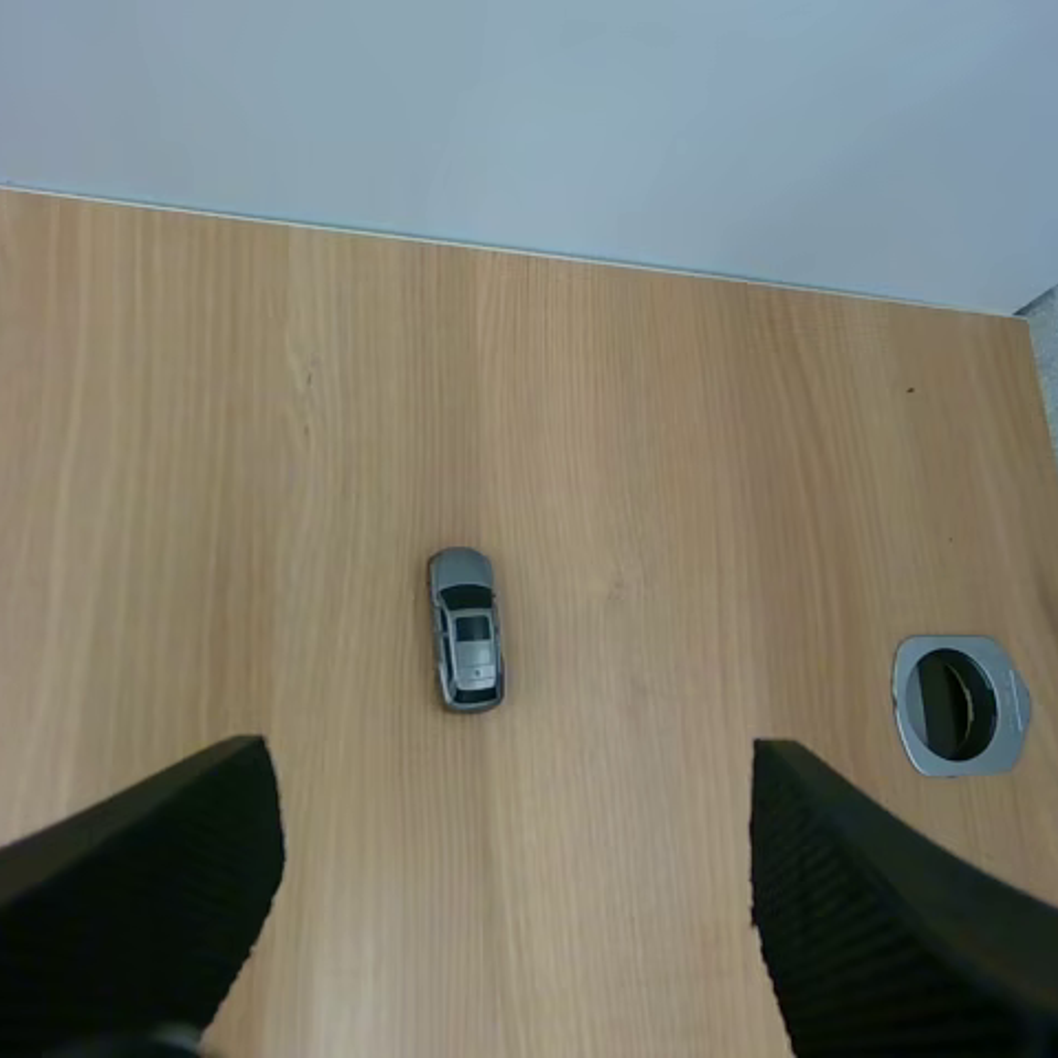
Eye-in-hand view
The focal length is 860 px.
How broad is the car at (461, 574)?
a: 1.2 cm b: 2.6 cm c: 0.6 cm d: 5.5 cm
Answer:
b
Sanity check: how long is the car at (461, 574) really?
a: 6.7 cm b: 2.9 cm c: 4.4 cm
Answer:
a
